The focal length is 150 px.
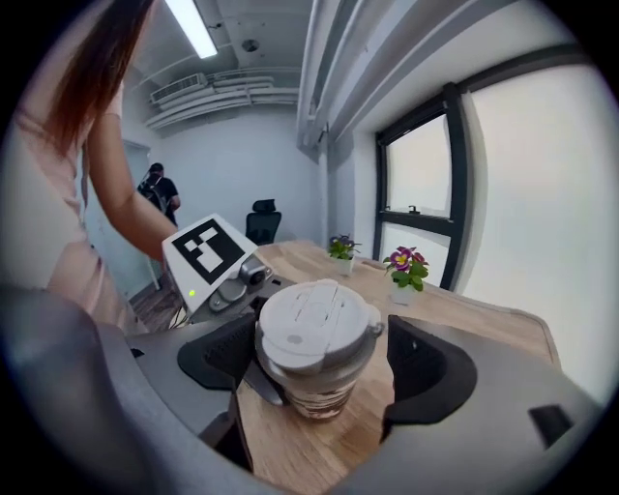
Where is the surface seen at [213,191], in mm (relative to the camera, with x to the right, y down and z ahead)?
(-1766, -940, 2132)

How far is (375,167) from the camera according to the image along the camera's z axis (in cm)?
138.9

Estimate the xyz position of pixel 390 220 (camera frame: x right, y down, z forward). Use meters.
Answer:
(0.763, -0.259, 1.384)

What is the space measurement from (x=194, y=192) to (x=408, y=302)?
3129mm

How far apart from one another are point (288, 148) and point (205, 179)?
60.66 inches

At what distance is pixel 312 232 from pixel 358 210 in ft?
4.170

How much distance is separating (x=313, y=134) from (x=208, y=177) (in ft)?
6.188

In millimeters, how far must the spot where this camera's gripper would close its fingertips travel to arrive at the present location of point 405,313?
349

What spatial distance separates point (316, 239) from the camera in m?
2.688

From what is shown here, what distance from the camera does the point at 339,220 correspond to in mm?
2010

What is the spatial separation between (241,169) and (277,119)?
3.549 ft

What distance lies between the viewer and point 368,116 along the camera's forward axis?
0.975m

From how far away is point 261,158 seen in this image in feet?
7.060

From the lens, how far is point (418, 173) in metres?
0.956

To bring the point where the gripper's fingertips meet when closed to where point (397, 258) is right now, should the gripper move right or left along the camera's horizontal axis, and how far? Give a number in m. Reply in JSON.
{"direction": "right", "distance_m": 0.220}

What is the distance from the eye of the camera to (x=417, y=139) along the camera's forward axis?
85.8cm

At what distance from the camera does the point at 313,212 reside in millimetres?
2555

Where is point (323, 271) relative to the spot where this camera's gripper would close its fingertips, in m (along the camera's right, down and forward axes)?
(0.040, 0.049, 0.483)

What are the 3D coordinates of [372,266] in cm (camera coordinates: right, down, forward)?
(25.6, 9.0, 62.3)

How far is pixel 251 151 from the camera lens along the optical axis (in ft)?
6.856

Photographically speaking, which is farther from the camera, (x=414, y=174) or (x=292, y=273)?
(x=414, y=174)

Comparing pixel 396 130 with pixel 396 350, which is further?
pixel 396 130

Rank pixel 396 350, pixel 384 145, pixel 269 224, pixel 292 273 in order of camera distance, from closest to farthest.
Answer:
pixel 396 350
pixel 292 273
pixel 384 145
pixel 269 224

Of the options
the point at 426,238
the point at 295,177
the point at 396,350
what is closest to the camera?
the point at 396,350

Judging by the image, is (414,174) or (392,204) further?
(392,204)

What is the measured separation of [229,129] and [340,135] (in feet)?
6.321

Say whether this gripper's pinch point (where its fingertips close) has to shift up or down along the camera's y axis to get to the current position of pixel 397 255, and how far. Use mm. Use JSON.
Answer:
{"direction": "up", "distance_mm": 28}
